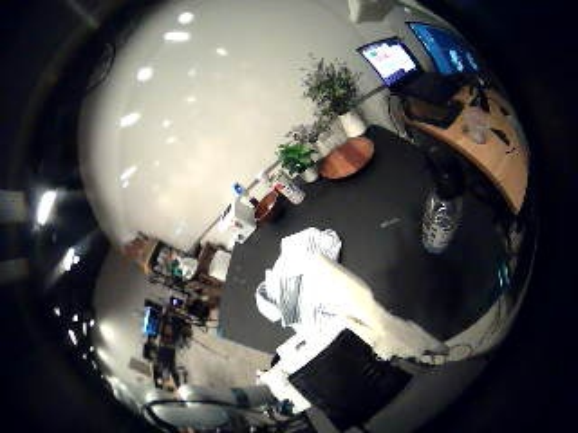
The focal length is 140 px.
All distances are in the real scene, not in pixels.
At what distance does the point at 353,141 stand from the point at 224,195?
0.985m

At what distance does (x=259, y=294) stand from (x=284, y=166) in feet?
1.675

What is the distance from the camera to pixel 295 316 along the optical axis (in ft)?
1.105

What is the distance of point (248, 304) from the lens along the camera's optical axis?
516mm

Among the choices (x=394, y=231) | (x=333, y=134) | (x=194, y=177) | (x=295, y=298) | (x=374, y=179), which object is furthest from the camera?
(x=194, y=177)

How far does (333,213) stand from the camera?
486mm

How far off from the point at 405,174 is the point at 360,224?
228mm

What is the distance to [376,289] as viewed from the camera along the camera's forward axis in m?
0.253

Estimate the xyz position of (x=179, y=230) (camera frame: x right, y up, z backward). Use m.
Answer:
(-1.333, -0.205, -1.425)

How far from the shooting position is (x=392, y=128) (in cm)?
61.2

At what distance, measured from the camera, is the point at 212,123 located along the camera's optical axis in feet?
2.196

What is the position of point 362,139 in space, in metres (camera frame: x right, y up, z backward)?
(0.339, 0.333, -0.523)

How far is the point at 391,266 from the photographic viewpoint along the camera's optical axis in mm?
259

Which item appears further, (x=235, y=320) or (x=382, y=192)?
(x=235, y=320)

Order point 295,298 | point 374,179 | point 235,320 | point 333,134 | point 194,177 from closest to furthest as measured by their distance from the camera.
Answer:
point 295,298
point 374,179
point 235,320
point 333,134
point 194,177

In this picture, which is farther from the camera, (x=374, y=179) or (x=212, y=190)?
(x=212, y=190)

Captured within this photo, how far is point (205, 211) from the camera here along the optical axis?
120.5 cm

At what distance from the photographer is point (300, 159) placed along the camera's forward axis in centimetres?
56.7

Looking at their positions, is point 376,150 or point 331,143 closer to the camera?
point 376,150

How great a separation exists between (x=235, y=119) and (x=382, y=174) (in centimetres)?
78.9

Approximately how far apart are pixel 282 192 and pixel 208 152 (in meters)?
0.624

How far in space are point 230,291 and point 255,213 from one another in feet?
1.530

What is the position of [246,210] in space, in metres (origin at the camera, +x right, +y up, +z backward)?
(-0.282, 0.024, -0.935)
